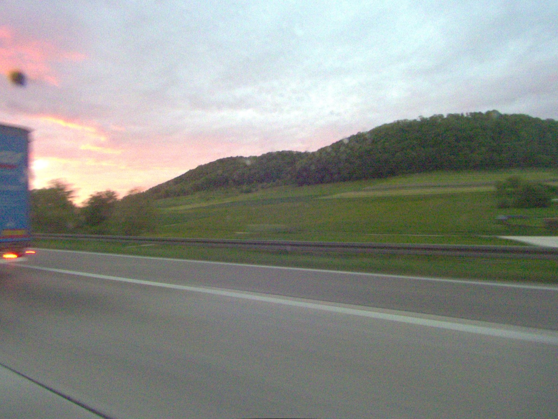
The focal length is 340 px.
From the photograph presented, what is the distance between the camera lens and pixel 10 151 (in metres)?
8.42

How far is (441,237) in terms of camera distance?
63762 millimetres

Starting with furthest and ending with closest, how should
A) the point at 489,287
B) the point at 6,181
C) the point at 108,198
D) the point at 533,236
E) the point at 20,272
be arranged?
the point at 108,198 > the point at 533,236 > the point at 20,272 > the point at 6,181 > the point at 489,287

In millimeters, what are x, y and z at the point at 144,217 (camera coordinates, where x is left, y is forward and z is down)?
(24841, 63007, 1412)

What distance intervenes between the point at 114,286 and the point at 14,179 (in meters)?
3.83

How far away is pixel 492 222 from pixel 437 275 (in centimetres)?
7921

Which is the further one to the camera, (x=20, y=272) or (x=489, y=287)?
(x=20, y=272)

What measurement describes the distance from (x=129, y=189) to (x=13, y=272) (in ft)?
190

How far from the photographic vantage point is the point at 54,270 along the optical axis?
10.1m

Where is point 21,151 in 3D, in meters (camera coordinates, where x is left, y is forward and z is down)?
(6.50, 8.61, -1.42)

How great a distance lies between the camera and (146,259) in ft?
41.4

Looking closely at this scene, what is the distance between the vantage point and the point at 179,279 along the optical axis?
840cm

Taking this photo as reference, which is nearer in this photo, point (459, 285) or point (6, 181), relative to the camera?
point (459, 285)

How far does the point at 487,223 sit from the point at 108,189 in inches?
3298

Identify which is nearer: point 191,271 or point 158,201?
point 191,271

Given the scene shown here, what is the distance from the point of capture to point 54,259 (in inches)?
498

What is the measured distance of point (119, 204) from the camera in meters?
63.5

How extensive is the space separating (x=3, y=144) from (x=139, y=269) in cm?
450

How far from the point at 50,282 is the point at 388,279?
8147mm

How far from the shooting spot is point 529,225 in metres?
71.4

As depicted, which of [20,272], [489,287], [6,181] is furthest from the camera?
[20,272]

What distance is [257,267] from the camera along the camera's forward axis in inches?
408

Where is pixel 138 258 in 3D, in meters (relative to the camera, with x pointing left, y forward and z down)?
(5.33, 12.89, 1.80)
